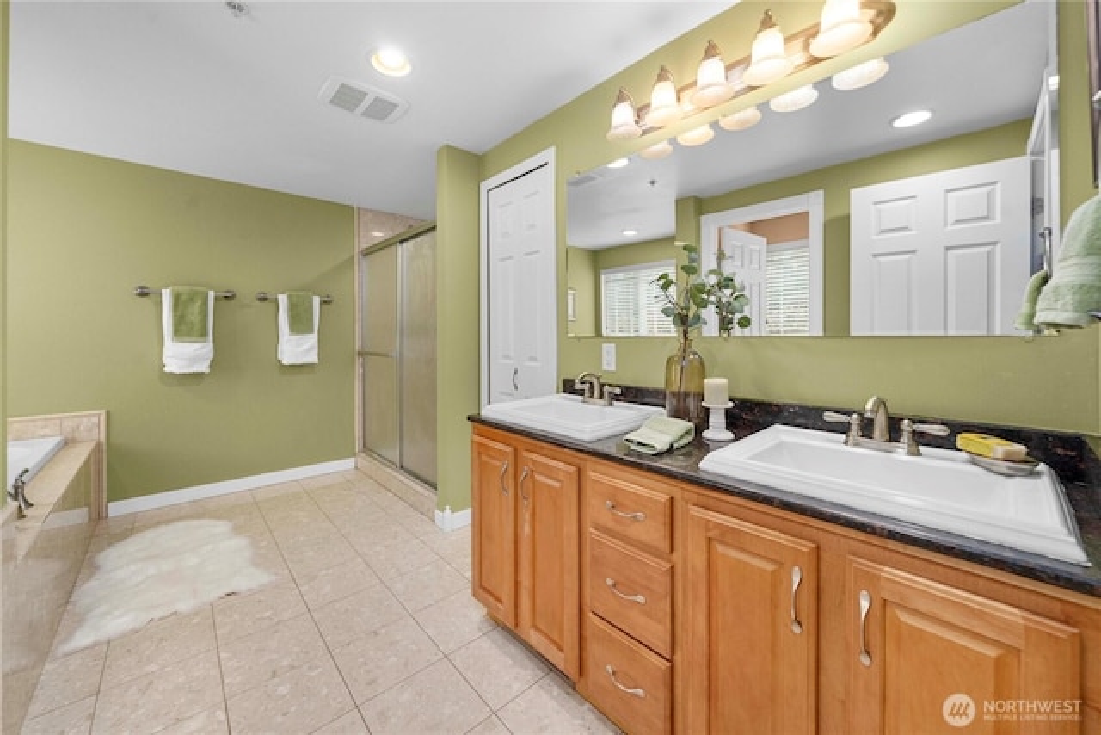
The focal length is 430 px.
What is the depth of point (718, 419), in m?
1.373
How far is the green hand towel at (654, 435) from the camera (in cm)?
123.5
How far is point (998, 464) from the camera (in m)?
0.932
